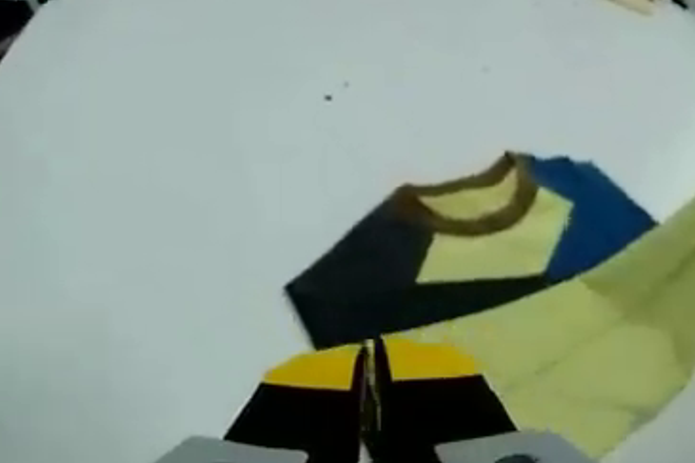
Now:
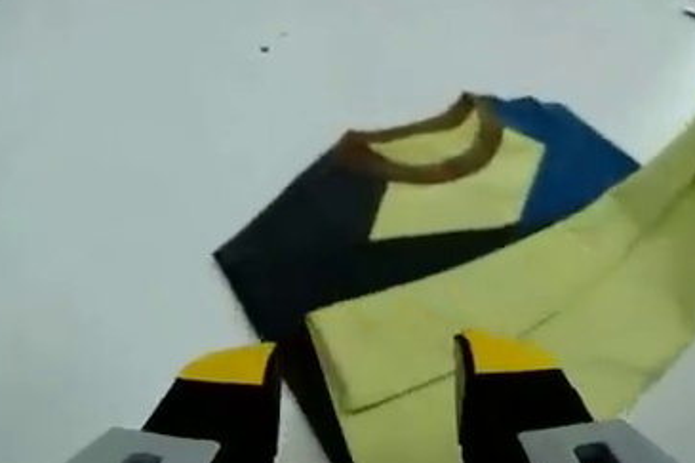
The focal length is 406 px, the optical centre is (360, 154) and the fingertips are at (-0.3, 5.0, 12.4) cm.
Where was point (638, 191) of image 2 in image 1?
[654, 246]
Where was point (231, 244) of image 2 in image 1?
[300, 279]
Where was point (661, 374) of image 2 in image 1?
[654, 415]
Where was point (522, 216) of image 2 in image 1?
[547, 268]
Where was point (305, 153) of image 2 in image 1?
[363, 202]
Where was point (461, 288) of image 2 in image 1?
[489, 329]
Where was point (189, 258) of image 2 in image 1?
[252, 290]
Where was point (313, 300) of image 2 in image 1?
[367, 331]
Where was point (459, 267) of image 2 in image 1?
[490, 310]
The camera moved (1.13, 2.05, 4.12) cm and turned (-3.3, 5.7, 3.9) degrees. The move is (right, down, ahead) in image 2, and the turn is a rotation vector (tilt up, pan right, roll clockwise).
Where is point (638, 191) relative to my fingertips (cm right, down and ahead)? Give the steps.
In image 1: (654, 246)
Lens distortion: too large to triangulate
Depth: about 24.9 cm
Right of the camera: about 20.7 cm
Down from the camera: about 2.8 cm
Offset = (right, down, depth) - fingertips = (20.7, 2.8, 24.9) - (-0.3, 5.0, 12.4) = (21.0, -2.2, 12.5) cm
Is that point where the fingertips would close? no
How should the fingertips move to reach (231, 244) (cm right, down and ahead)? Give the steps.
In image 1: (300, 279)
Lens distortion: too large to triangulate
Depth: about 21.3 cm
Right of the camera: about -7.1 cm
Down from the camera: about 5.0 cm
Offset = (right, down, depth) - fingertips = (-7.1, 5.0, 21.3) - (-0.3, 5.0, 12.4) = (-6.8, 0.0, 8.9) cm
Is that point where the fingertips would close? no
